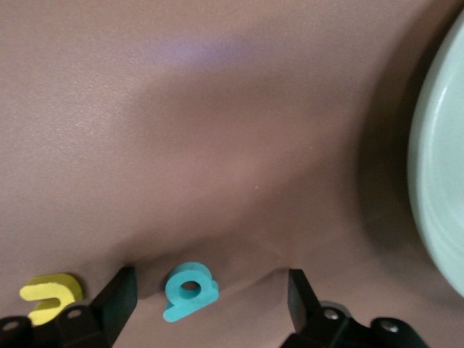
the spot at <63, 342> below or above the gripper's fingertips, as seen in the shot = below
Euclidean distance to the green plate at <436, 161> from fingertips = 5in
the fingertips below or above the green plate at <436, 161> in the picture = below
